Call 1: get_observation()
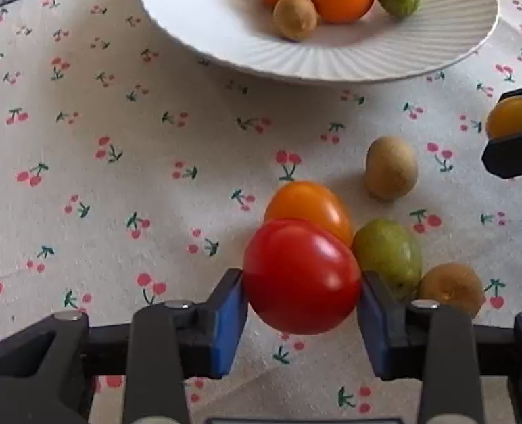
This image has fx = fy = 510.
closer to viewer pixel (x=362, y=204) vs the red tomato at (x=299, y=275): The red tomato at (x=299, y=275).
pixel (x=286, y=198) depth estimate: 19.6 cm.
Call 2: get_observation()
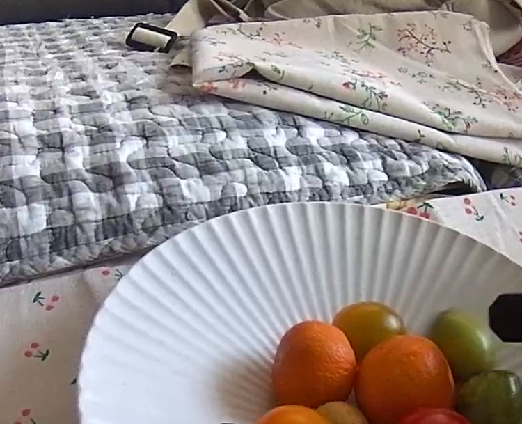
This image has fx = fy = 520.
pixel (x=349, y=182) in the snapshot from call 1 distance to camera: 23.1 cm.
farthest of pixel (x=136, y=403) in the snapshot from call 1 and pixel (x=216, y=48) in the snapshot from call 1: Pixel (x=216, y=48) in the snapshot from call 1.
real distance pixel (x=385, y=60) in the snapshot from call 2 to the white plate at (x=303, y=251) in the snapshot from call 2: 30.6 cm.
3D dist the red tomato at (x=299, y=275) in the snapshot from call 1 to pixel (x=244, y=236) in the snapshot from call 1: 8.7 cm.
